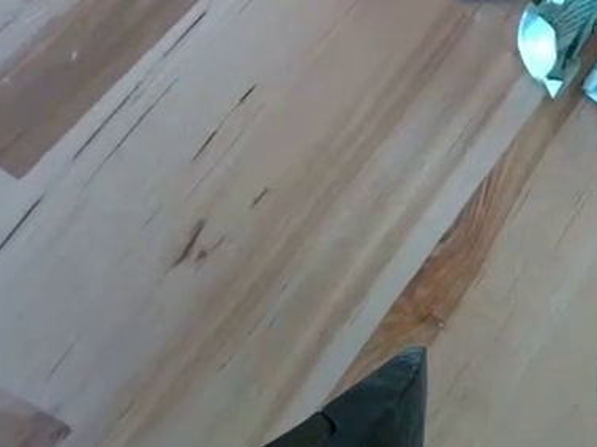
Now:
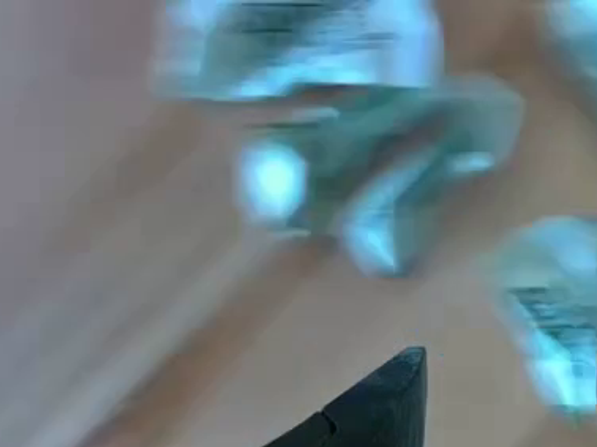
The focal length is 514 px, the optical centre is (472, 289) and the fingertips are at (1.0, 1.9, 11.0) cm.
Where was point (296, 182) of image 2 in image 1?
[554, 41]
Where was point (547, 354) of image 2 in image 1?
out of view
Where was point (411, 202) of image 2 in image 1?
out of view
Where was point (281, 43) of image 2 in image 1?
out of view
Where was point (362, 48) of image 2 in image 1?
out of view
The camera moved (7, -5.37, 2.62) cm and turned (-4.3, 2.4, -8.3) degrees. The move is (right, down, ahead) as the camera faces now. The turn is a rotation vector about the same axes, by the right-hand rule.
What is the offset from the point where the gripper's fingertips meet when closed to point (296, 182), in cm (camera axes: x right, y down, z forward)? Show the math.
In image 1: (554, 41)
Lens distortion: small
With the camera's turn undone = (554, 41) rotated by (4.3, -2.4, 8.3) degrees = (574, 7)
Disparity in x = 574 − 296 = 278 px
Pixels from centre = 574 − 472 = 102 px
Depth = (focal length × move right − pixels from centre × move ahead) ÷ disparity = (514 × 7 − 102 × 2.62) ÷ 278 = (3598 − 267.24) ÷ 278 = 3330.76 ÷ 278 = 12.0 cm
Right of the camera = (x − centre x) × depth ÷ focal length = (296 − 472) × 12.0 ÷ 514 = -4.1 cm
Down from the camera = (y − centre y) × depth ÷ focal length = (182 − 289) × 12.0 ÷ 514 = -2.5 cm
Offset = (right, down, depth) − fingertips = (-4.1, -2.5, 12.0) − (1.0, 1.9, 11.0) = (-5.1, -4.4, 1.0) cm
If I closed now, would that point be between the fingertips? no
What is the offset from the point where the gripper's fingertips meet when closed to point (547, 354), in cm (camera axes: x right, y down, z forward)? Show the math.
In image 1: out of view, so can't triangulate
Depth ≈ 15.0 cm
Right of the camera = (x − centre x) × depth ÷ focal length = (547 − 472) × 15.0 ÷ 514 = 2.2 cm
Down from the camera = (y − centre y) × depth ÷ focal length = (354 − 289) × 15.0 ÷ 514 = 1.9 cm
Offset = (right, down, depth) − fingertips = (2.2, 1.9, 15.0) − (1.0, 1.9, 11.0) = (1.2, 0.0, 4.0) cm
If I closed now, would that point be between the fingertips? no
